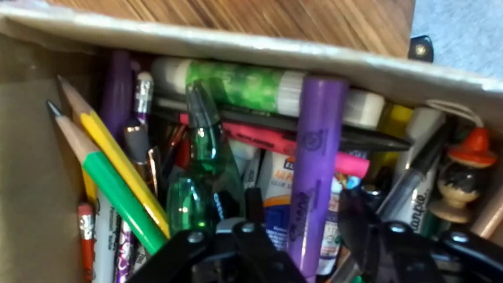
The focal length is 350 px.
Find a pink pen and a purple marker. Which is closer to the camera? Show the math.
Pink pen: at (259, 138), depth ≈ 16.6 cm
Purple marker: at (321, 124), depth ≈ 14.2 cm
Comparison: 14.2 < 16.6
Closer: purple marker
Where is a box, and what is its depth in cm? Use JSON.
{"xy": [23, 230], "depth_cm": 13.3}
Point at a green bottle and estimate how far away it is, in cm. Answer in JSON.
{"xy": [206, 196], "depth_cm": 15.1}
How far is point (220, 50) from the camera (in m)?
0.111
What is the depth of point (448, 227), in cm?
16.8
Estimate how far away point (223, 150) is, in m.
0.158
